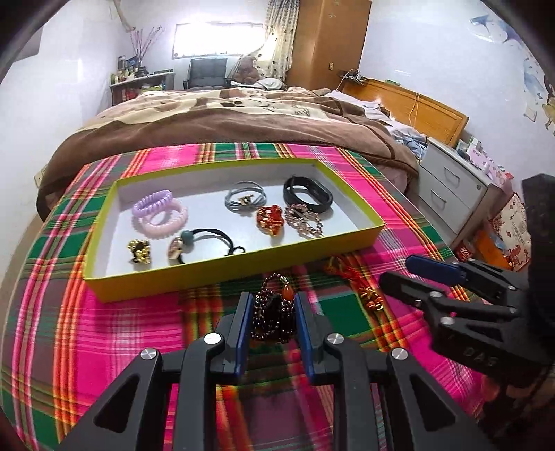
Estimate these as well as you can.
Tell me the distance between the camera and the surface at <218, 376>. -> The camera is separated from the surface at <218, 376> by 2.5 inches.
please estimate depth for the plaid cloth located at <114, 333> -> Along the camera's viewing axis, the plaid cloth located at <114, 333> is 4.6 inches out.
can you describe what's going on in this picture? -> a black gripper is reaching over a brightly patterned cloth, with a small dark beaded item by its fingertips. in front of it there's a shallow container holding a handful of bands and small trinkets. a bed, a window and some furniture are in the background.
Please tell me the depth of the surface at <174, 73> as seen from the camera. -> From the lens, the surface at <174, 73> is about 71.5 inches away.
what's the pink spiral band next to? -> it's right next to the lilac spiral band.
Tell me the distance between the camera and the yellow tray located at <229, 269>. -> The camera is separated from the yellow tray located at <229, 269> by 6.1 inches.
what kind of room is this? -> looks like a bedroom
